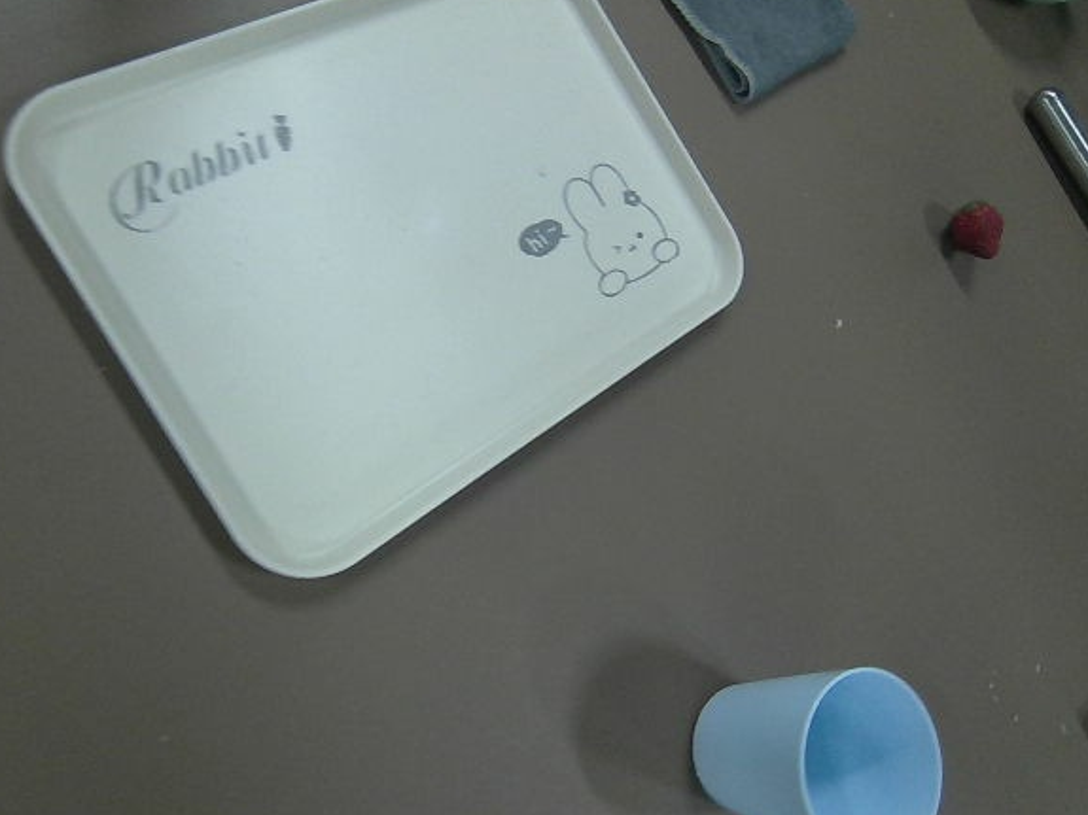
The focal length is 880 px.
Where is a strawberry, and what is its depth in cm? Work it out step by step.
Pixel: (975, 227)
Endpoints: (969, 251), (985, 203)
Size in pixels = √((985 − 969)² + (251 − 203)²) = 51 px
Physical size ≈ 3.1 cm
Distance from the camera = focal length × physical size ÷ size in pixels = 880 × 3.1 ÷ 51 = 53.5 cm
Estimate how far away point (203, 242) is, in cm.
36.4
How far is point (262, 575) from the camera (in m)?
0.35
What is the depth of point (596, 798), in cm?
38.9
